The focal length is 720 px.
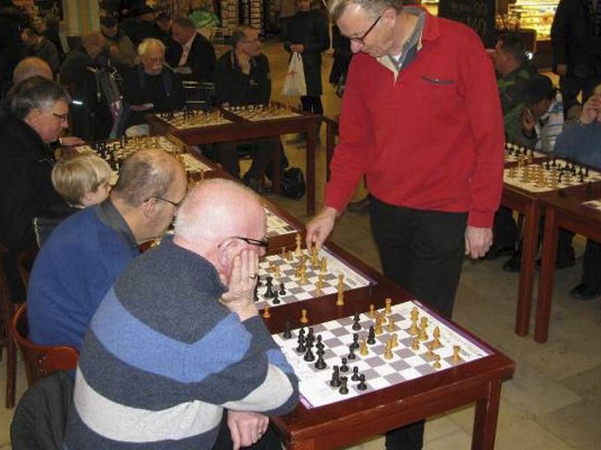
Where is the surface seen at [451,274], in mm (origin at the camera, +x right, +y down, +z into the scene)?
(580, 189, 2795)

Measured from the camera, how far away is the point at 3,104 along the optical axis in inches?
175

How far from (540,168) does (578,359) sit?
1167 millimetres

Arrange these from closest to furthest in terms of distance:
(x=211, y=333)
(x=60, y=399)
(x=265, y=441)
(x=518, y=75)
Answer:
(x=211, y=333), (x=60, y=399), (x=265, y=441), (x=518, y=75)

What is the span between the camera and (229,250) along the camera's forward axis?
177 cm

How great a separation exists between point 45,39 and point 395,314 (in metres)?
9.01

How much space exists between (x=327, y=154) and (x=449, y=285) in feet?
12.6

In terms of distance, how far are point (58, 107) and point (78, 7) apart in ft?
29.3

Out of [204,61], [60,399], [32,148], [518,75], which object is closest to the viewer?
[60,399]

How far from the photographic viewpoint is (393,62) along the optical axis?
103 inches

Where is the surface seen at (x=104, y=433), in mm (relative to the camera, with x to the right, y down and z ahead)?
(-452, 481, 1651)

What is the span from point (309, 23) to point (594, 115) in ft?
15.3

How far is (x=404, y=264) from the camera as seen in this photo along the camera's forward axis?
114 inches

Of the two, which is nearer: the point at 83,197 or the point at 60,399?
the point at 60,399

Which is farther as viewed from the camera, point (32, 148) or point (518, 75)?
point (518, 75)

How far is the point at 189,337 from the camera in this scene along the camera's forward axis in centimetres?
157

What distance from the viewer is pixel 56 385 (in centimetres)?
201

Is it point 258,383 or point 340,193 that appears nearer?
point 258,383

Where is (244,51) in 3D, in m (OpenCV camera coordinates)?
(-0.51, -1.60, 6.63)

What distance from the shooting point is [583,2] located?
24.0 feet

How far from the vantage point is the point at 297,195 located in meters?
6.69

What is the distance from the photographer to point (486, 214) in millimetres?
2614

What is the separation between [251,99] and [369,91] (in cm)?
414
